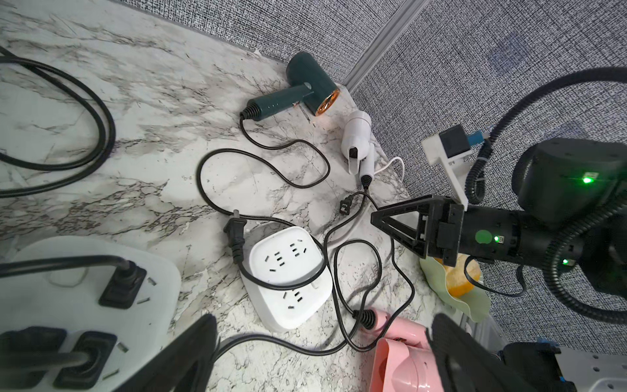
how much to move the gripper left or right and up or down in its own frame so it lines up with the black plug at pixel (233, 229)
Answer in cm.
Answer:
9.3 cm left, 4.6 cm down
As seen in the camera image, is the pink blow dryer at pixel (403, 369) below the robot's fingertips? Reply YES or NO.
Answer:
YES
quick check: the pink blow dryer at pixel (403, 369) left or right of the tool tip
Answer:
right
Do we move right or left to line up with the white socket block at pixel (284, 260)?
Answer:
left
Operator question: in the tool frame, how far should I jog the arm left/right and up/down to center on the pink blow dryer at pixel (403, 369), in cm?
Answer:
10.0 cm right, 20.1 cm down
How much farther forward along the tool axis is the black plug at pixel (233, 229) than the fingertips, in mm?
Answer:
135 mm
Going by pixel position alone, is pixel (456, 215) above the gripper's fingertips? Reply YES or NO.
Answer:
YES
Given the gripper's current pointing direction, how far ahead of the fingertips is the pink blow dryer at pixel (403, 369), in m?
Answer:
0.086 m
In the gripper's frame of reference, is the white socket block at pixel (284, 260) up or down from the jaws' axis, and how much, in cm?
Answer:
8.3 cm down
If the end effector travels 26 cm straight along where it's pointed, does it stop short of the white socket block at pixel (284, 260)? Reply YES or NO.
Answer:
NO
